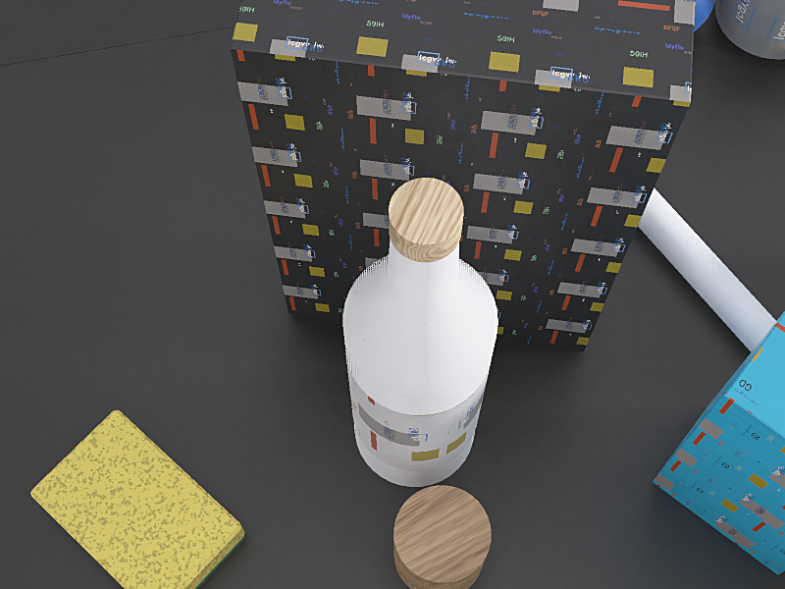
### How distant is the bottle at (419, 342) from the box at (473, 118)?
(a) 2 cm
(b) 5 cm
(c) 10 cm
c

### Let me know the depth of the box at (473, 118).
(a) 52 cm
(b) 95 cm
a

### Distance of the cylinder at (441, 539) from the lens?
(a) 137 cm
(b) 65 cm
b

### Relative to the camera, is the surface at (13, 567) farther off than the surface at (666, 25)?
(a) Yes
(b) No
a

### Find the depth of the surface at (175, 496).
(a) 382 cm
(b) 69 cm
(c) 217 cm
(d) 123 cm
b

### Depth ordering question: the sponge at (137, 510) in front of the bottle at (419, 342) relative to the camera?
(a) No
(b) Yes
a

